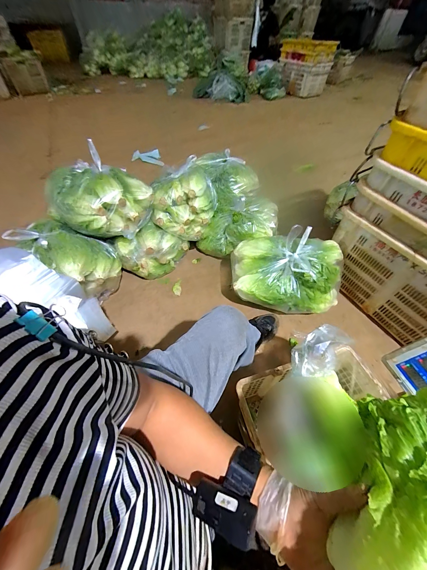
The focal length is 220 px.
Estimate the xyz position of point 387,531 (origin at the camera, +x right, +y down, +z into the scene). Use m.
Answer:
(0.137, 0.195, 0.174)

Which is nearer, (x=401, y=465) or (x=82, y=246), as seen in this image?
(x=401, y=465)

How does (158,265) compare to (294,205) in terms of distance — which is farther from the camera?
(294,205)

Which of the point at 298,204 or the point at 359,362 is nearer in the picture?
the point at 359,362

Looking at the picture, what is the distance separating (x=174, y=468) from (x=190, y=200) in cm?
92.5

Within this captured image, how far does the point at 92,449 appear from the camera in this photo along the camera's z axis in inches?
6.69

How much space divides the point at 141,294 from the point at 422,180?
3.460 feet

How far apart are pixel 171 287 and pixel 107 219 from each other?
0.387 metres

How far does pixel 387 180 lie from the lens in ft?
2.261

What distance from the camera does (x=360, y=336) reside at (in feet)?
3.001

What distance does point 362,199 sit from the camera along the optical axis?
0.793 meters

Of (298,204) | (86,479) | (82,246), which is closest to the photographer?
(86,479)

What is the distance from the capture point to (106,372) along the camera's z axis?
0.229 m

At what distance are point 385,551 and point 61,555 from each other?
0.746 ft

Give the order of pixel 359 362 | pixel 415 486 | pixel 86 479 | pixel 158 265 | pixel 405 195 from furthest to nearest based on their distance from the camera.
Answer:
1. pixel 158 265
2. pixel 405 195
3. pixel 359 362
4. pixel 415 486
5. pixel 86 479

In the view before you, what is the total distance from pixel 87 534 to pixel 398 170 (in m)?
0.955

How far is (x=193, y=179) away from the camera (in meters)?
0.976

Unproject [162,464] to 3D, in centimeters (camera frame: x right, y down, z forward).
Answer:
(-6.8, 23.8, 29.2)

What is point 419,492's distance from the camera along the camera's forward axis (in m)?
0.183

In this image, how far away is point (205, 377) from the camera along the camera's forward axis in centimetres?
42.6

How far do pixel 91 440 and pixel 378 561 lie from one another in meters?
0.235

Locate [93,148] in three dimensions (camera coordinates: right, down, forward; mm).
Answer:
(-504, -573, 921)

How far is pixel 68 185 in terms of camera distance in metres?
0.859
